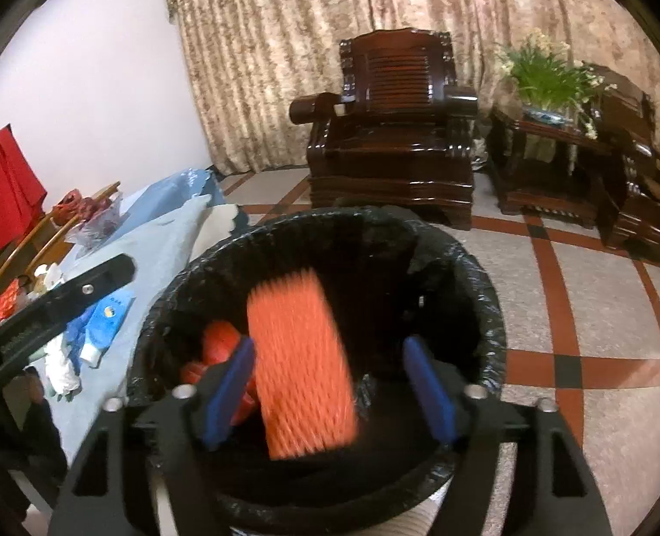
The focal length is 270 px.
**Point [141, 144] is how far from the camera? Measure in cm. A rough figure will do. Just the number.**
159

**Nearer to camera: point [413, 61], or point [191, 142]?**
point [413, 61]

**Please report the distance between the lens and point [352, 133]. Measure in cm. A rough figure will do. Just the number.**
133

**Could you estimate how far point [109, 207] is from the camera? Measure in cm. A rough figure will do. Just the number.**
63

**Find the depth of point [243, 246]. Measure in cm. A rough figure will do. Just the number.**
32

